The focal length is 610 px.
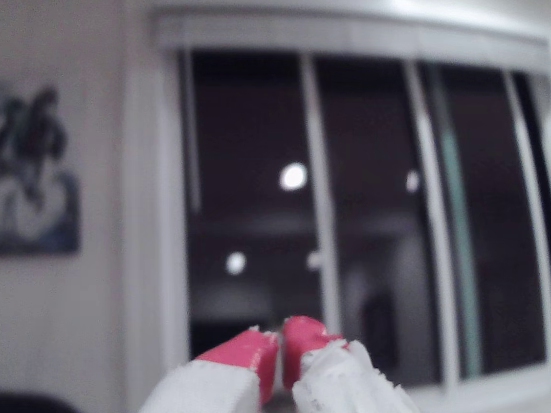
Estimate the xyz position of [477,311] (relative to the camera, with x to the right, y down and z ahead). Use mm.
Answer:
(345, 175, 956)

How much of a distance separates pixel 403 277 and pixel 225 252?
289 millimetres

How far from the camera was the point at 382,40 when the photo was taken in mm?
1016

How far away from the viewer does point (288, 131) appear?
97.0 cm

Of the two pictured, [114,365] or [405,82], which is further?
[405,82]

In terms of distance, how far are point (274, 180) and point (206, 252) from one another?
15.8 centimetres

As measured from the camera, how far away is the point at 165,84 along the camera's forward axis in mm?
926

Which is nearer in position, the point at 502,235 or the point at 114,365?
the point at 114,365

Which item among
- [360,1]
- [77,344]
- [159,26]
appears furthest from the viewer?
[360,1]

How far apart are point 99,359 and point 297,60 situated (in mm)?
584

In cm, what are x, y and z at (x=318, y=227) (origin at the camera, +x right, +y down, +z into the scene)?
(6.6, 3.2, 93.8)

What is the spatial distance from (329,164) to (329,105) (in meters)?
0.105

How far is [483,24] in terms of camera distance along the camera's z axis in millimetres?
1076

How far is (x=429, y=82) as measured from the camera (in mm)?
1056

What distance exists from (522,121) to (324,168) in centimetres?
44.2

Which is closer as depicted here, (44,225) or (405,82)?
(44,225)

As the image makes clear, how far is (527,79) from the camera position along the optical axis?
110.6cm

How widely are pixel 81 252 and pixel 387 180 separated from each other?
0.499 meters

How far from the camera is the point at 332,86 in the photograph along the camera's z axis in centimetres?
101.0

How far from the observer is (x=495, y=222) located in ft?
3.303

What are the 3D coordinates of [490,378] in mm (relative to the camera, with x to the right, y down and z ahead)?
(370, 289, 925)

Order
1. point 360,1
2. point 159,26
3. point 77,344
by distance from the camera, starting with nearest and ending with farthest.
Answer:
point 77,344 → point 159,26 → point 360,1

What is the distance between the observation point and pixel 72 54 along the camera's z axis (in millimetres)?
911
